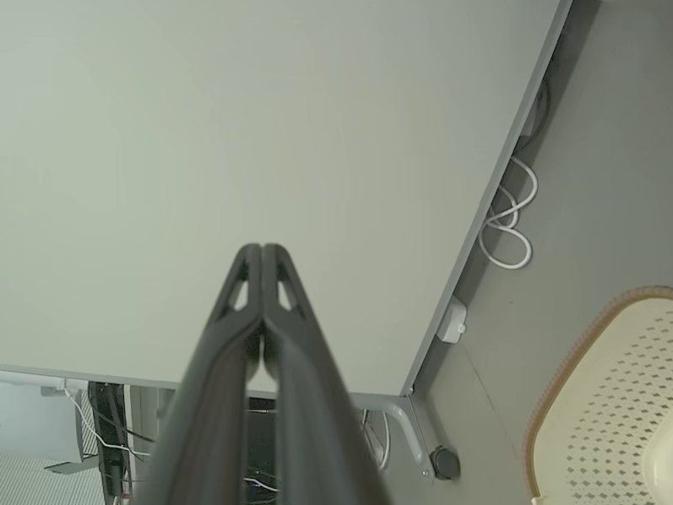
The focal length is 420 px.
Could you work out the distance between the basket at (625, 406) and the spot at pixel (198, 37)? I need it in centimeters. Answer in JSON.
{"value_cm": 71.0}

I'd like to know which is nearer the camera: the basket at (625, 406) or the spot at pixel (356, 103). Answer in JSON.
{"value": "basket at (625, 406)"}

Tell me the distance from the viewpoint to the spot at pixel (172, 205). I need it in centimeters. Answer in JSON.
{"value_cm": 69.5}

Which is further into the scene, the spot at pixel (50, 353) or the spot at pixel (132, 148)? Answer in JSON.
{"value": "spot at pixel (50, 353)"}

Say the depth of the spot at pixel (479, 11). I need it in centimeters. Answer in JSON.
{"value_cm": 62.5}

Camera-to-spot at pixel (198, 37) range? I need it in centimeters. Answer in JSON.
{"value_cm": 56.7}

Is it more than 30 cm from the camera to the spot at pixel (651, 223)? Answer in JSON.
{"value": true}

